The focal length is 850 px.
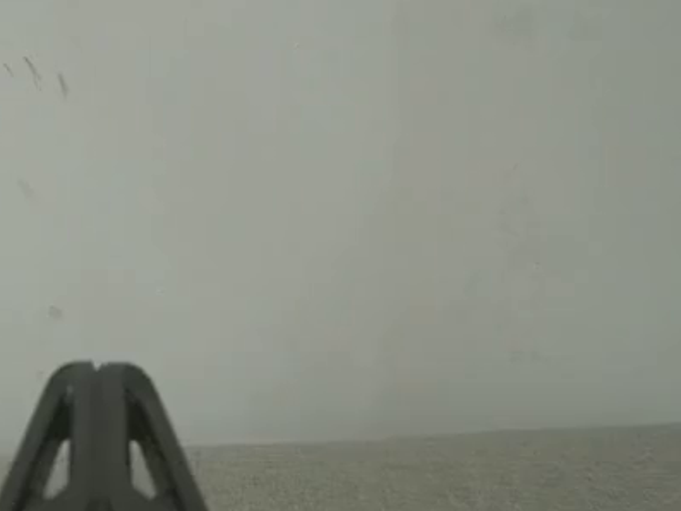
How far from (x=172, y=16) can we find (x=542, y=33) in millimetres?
214

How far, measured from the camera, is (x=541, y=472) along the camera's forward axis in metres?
0.457

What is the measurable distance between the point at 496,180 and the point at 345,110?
0.104m

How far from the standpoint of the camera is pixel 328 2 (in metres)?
0.511

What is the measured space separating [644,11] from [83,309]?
14.96 inches

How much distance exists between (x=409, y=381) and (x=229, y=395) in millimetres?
122

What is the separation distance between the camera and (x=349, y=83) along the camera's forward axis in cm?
52.9

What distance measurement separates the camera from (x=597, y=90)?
0.556 meters

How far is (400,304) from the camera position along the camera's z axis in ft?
1.924

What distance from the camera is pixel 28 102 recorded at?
0.499 meters

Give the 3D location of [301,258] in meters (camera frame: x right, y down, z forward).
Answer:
(-0.027, 0.002, 0.564)

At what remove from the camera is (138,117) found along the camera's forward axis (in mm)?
514

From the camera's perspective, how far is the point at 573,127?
561 millimetres

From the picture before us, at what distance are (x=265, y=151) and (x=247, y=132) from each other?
0.016 m

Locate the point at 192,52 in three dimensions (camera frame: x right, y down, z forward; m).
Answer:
(-0.088, -0.122, 0.507)

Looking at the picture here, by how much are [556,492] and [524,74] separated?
243mm

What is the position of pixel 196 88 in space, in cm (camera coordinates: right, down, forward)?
(-8.7, -10.2, 51.4)

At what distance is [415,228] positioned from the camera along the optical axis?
569mm
